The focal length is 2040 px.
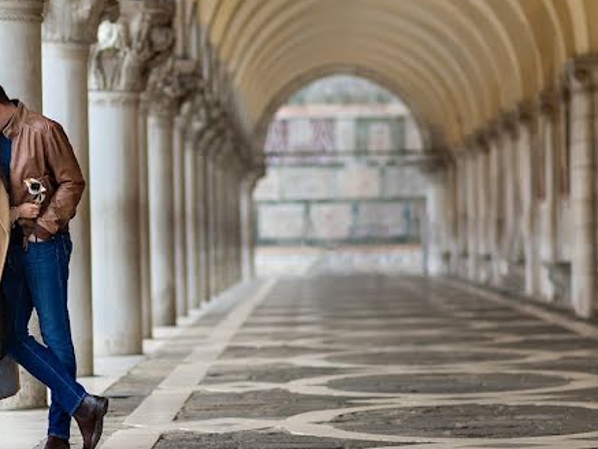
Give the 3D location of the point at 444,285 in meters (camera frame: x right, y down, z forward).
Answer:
(3.24, 1.36, 46.06)

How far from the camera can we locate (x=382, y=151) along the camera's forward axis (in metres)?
73.6

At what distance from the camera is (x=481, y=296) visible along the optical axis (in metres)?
37.8

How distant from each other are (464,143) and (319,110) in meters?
21.0

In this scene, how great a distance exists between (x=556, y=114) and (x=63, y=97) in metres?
18.3

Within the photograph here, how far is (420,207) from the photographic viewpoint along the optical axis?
2908 inches

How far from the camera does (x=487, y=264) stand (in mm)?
48186

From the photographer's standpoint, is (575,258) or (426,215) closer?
(575,258)

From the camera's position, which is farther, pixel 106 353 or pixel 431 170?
pixel 431 170

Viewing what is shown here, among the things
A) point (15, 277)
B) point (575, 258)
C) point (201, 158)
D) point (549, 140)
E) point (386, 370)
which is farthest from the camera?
point (201, 158)

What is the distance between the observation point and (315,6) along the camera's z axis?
4856cm

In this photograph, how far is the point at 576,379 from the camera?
15.6m

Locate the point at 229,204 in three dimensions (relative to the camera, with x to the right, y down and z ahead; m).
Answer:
(-1.79, -0.51, 52.49)

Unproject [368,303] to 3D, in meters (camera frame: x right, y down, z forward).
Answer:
(1.18, 1.33, 34.87)

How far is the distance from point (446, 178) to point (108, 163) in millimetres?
40640

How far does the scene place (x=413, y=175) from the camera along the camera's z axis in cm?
7394

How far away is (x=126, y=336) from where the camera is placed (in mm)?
20218

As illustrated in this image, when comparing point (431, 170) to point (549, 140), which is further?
point (431, 170)

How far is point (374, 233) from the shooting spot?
74.2 m

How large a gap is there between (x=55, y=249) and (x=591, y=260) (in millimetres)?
19254

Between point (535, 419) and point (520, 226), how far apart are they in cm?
3000

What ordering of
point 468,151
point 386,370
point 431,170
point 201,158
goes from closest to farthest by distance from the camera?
point 386,370, point 201,158, point 468,151, point 431,170

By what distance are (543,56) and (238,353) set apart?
1736 centimetres
